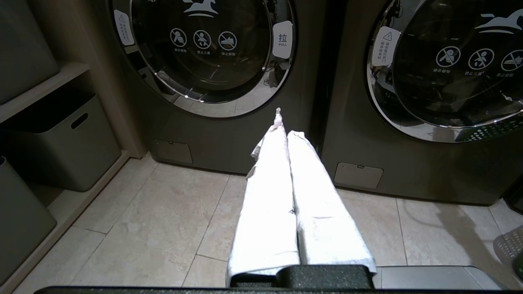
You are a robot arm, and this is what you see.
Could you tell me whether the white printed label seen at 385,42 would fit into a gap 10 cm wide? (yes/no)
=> yes
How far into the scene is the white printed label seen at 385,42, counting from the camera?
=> roughly 68.0 cm
